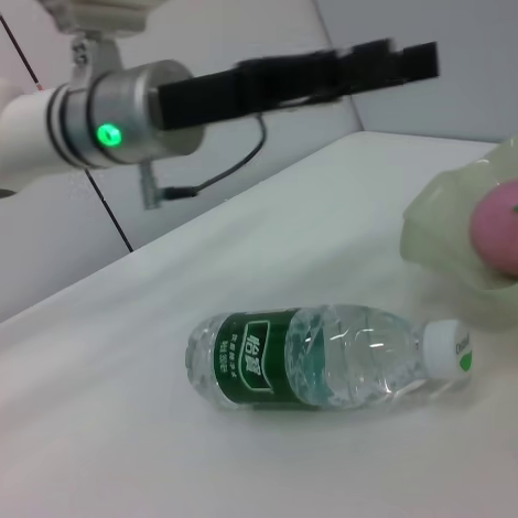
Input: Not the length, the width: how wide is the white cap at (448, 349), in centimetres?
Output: I'd say 2.7 cm.
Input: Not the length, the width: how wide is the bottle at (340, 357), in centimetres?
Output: I'd say 5.9 cm.
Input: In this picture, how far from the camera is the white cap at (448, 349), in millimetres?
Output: 347 mm or so.
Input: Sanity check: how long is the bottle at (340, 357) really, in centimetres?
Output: Looks like 17.8 cm.
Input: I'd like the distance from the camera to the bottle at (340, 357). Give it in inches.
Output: Estimated at 14.8 in.
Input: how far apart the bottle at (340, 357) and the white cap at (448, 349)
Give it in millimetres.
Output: Straight line: 62 mm.
